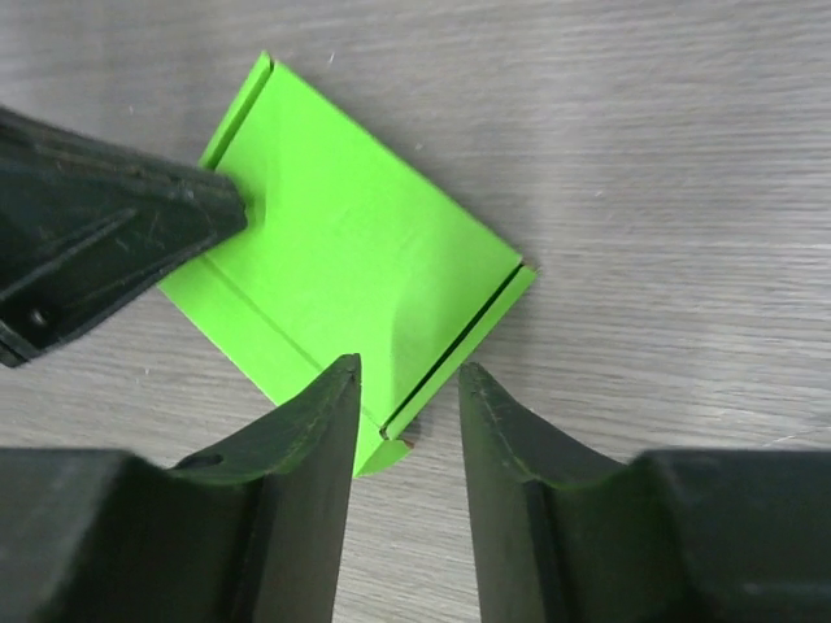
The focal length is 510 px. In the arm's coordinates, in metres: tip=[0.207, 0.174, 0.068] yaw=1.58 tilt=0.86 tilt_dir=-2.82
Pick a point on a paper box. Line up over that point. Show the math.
Paper box: at (356, 258)
Where the gripper would land: (438, 357)
Error right in the picture ≈ -0.031 m
Error up in the picture ≈ 0.034 m
Picture right, in the arm's axes = (cos(yaw), sin(yaw)) = (cos(1.58), sin(1.58)) = (-0.009, 1.000)
Picture up, in the arm's axes = (-sin(yaw), cos(yaw)) = (-1.000, -0.009)
Move = error right × picture right + error up × picture up = -0.031 × (-0.009, 1.000) + 0.034 × (-1.000, -0.009) = (-0.034, -0.031) m
Goal = tip + move = (0.207, 0.174) + (-0.034, -0.031) = (0.173, 0.143) m
Length of the move = √((-0.034)² + (-0.031)²) = 0.046 m
Lined up before the move (within 0.02 m)? 0.046 ≥ 0.02, so no
